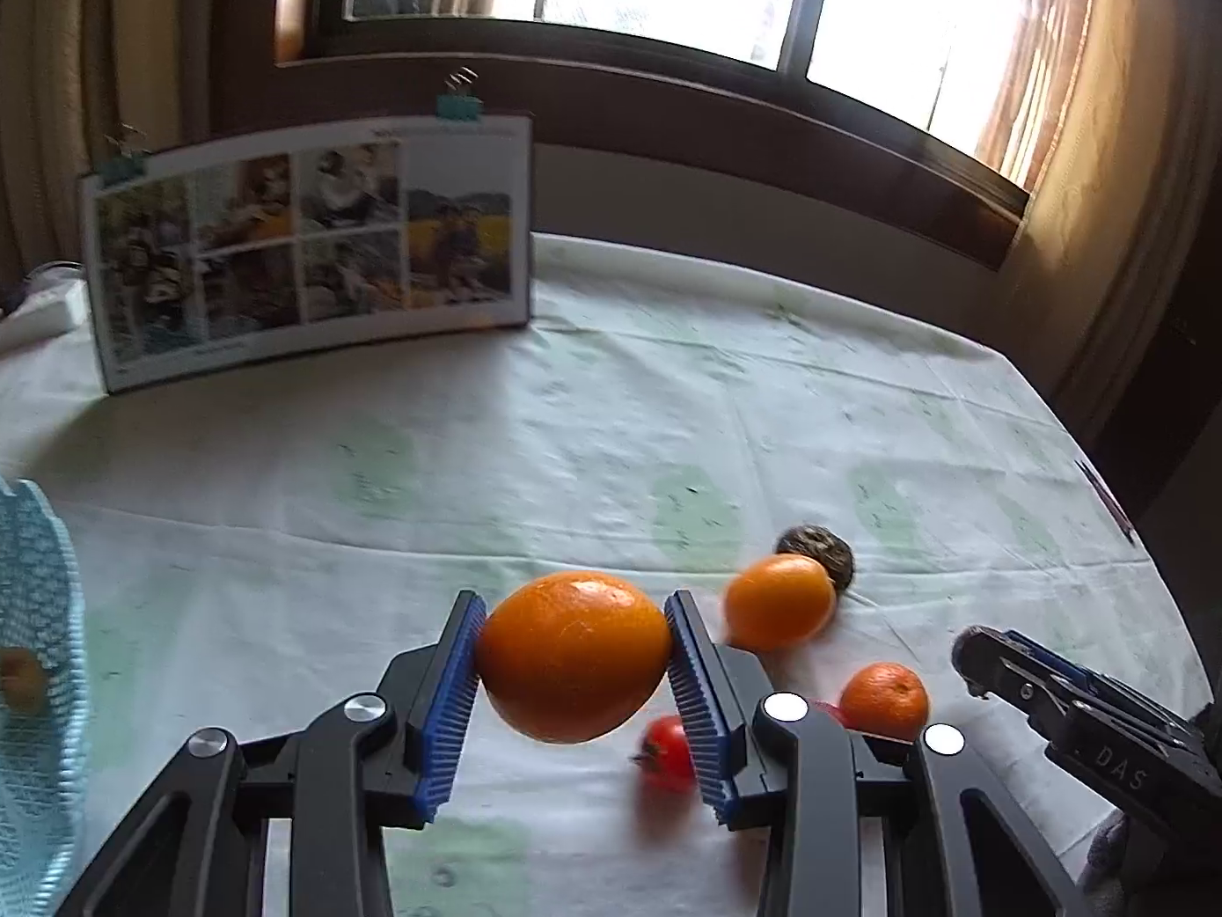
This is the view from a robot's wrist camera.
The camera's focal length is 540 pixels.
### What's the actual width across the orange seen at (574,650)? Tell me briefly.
About 1.6 inches, judging by the image.

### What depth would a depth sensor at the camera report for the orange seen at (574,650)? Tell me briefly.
That's 4.0 inches.

